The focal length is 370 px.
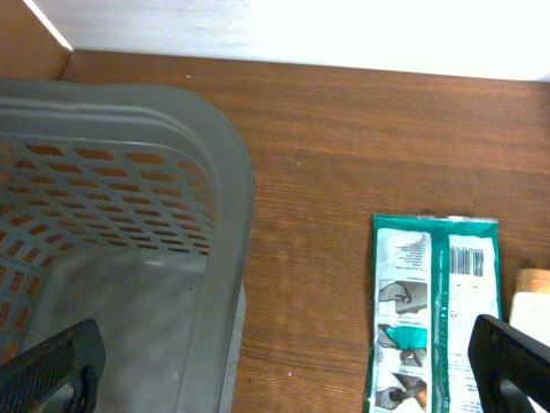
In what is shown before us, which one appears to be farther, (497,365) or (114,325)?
(114,325)

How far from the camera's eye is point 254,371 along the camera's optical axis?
408 mm

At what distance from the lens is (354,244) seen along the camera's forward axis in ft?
1.478

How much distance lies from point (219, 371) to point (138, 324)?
30.7 centimetres

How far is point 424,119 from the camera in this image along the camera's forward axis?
0.508m

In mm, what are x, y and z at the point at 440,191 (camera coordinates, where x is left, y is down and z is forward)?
(-212, -20, 467)

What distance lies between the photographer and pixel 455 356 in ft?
1.241

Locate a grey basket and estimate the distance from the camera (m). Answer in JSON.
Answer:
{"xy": [93, 149], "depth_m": 0.237}

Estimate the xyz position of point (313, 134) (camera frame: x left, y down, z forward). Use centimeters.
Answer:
(-5.4, -9.9, 51.5)

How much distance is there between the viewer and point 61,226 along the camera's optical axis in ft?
1.286

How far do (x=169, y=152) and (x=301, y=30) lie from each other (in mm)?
374

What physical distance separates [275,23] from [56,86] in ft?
1.214

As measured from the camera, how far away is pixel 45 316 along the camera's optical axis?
0.416 meters

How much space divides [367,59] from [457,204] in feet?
0.809

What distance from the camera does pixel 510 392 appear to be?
7.9 cm

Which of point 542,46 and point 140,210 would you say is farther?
point 542,46

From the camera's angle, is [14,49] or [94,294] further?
[14,49]

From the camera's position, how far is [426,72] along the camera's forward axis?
21.14 inches
